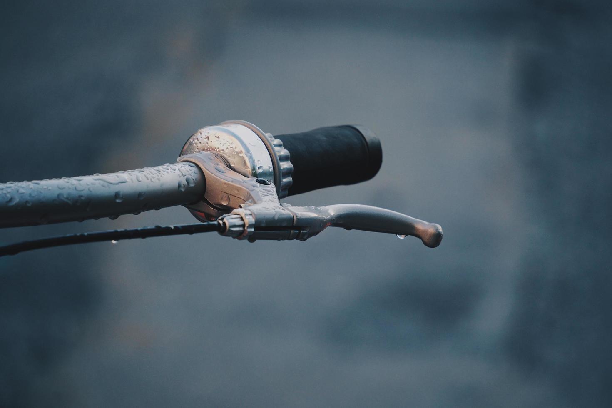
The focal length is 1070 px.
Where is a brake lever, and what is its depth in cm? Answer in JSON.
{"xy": [288, 217], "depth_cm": 48.6}
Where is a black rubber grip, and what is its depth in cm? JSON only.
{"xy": [332, 156], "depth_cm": 58.4}
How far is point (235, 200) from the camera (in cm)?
49.8
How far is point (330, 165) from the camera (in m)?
0.584
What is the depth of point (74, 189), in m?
0.453
